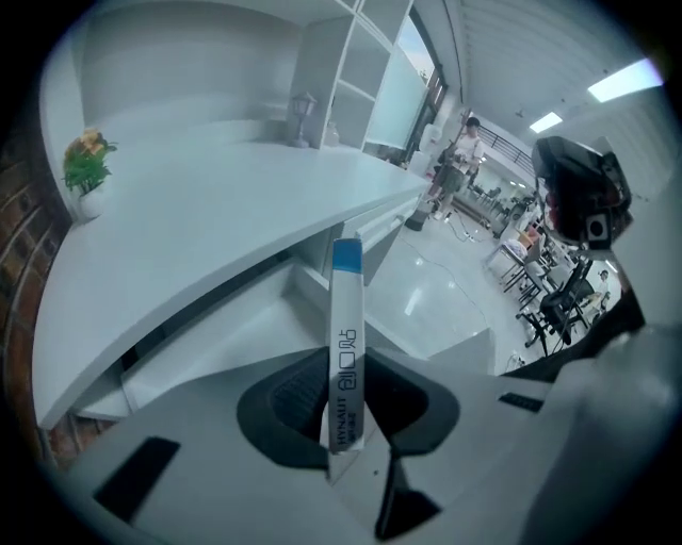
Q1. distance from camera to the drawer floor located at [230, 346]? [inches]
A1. Roughly 9.0 inches.

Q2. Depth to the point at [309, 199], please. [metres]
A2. The camera is 0.203 metres from the point at [309, 199].

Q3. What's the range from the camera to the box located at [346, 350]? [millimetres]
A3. It's about 92 millimetres away.

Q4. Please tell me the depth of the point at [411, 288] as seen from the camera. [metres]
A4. Maybe 1.232 metres.

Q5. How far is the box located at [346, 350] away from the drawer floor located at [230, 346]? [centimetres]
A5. Roughly 25.2 centimetres.

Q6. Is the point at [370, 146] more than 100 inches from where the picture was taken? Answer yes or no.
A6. no

